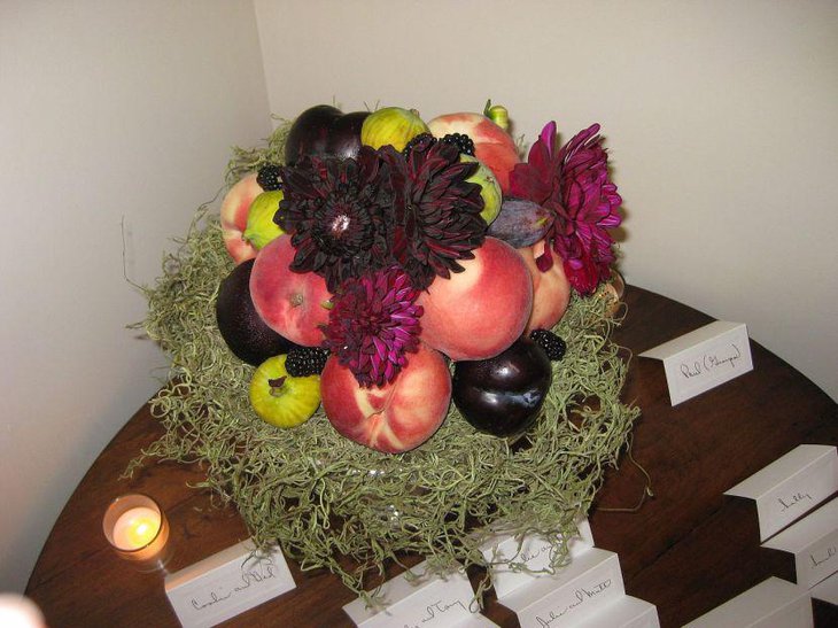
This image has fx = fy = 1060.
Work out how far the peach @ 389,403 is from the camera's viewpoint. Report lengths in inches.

24.7

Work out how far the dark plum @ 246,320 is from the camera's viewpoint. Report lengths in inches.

26.0

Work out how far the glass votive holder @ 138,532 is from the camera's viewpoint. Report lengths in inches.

28.4

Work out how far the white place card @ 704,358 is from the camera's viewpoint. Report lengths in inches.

31.5

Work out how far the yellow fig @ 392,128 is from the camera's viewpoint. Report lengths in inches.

25.7

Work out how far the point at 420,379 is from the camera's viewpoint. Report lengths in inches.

24.7

